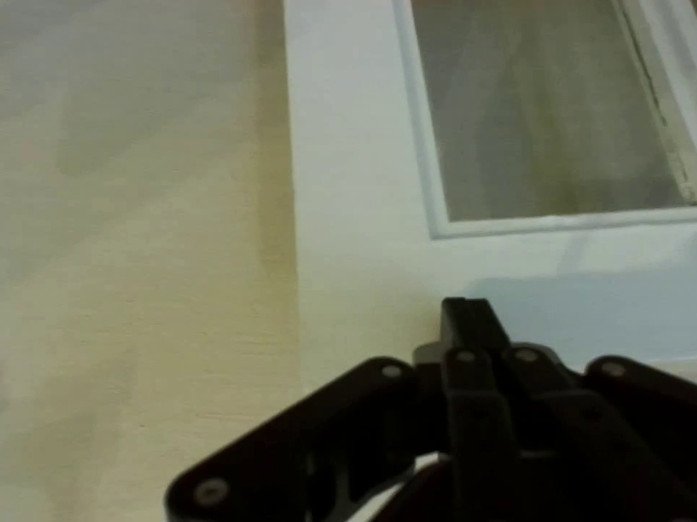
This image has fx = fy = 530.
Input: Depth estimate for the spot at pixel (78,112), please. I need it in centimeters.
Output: 33.9 centimeters from the camera.
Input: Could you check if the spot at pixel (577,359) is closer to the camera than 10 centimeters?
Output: No
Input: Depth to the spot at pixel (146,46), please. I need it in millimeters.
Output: It's 359 millimeters away.
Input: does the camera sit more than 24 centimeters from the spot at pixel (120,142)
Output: Yes
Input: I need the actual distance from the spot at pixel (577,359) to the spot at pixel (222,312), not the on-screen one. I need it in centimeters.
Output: They're about 18.4 centimeters apart.
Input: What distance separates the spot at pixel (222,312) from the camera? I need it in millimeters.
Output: I'd estimate 289 millimeters.
